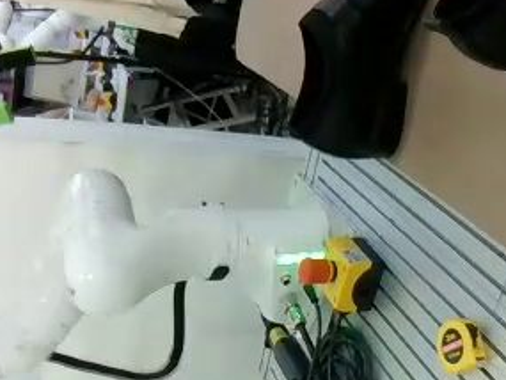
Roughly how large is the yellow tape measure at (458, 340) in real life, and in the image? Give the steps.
True size ≈ 6.3 cm
Edge pixels: (448, 320), (473, 371)
Size in pixels = √((473 − 448)² + (371 − 320)²) = 57 px
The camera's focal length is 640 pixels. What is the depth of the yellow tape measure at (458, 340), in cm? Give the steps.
Distance from the camera = focal length × true size ÷ size in pixels = 640 × 6.3 ÷ 57 = 70.7 cm
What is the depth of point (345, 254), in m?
0.866
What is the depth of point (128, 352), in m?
2.173
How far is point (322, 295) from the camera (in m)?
0.948
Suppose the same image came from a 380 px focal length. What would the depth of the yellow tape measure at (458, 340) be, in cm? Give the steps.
Distance from the camera = focal length × true size ÷ size in pixels = 380 × 6.3 ÷ 57 = 42.0 cm
